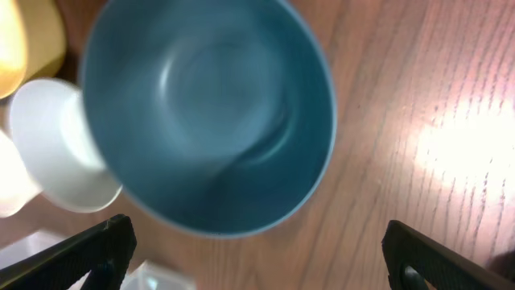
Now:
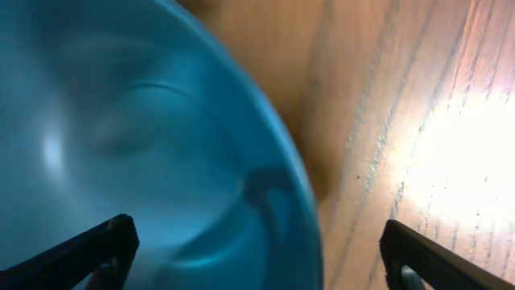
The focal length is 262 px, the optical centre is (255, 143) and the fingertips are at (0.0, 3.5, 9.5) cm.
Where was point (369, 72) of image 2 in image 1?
[369, 40]
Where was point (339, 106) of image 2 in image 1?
[349, 61]
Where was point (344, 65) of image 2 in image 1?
[354, 34]
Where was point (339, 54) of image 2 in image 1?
[351, 27]
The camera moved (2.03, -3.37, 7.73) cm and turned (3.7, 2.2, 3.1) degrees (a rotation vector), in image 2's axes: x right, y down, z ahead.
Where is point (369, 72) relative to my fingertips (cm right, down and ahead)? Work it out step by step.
Same point in image 1: (369, 40)
Lens distortion: small
Corrected for the turn = (369, 40) rotated by (-3.7, -2.2, -3.1) degrees = (350, 55)
Parallax in x = 350 - 369 = -19 px
Pixels from centre = 350 - 255 = 95 px
Depth = (focal length * move right - pixels from centre * move ahead) / parallax = (262 * 2.03 - 95 * 7.73) / (-19) = (531.86 - 734.35) / (-19) = -202.49 / (-19) = 10.7 cm
Right of the camera = (x - centre x) * depth / focal length = (369 - 255) * 10.7 / 262 = 4.7 cm
Down from the camera = (y - centre y) * depth / focal length = (72 - 143) * 10.7 / 262 = -2.9 cm
From the fingertips = (right, down, depth) - fingertips = (4.7, -2.9, 10.7) - (0.0, 3.5, 9.5) = (4.7, -6.4, 1.2) cm
If I closed now, would that point be between the fingertips? no
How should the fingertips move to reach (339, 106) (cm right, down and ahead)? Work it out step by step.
Same point in image 1: (349, 61)
Lens distortion: small
Corrected for the turn = (349, 61) rotated by (-3.7, -2.2, -3.1) degrees = (332, 76)
Parallax in y = 76 - 106 = -30 px
Pixels from centre = 76 - 143 = -67 px
Depth = (focal length * move down - pixels from centre * move ahead) / parallax = (262 * (-3.37) - (-67) * 7.73) / (-30) = (-882.94 - (-517.91)) / (-30) = -365.03 / (-30) = 12.2 cm
Right of the camera = (x - centre x) * depth / focal length = (339 - 255) * 12.2 / 262 = 3.9 cm
Down from the camera = (y - centre y) * depth / focal length = (106 - 143) * 12.2 / 262 = -1.7 cm
From the fingertips = (right, down, depth) - fingertips = (3.9, -1.7, 12.2) - (0.0, 3.5, 9.5) = (3.9, -5.2, 2.7) cm
If I closed now, would that point be between the fingertips? no
